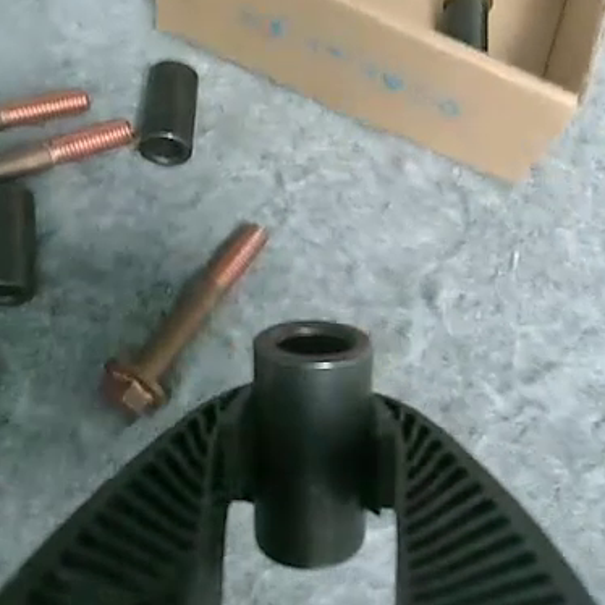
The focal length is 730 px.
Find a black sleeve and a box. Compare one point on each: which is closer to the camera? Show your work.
Black sleeve: at (316, 371), depth: about 11.1 cm
Box: at (346, 33), depth: about 24.3 cm
Depths: 11.1 < 24.3
Closer: black sleeve
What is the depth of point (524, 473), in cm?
23.2
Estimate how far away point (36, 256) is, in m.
0.221
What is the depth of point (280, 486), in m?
0.117
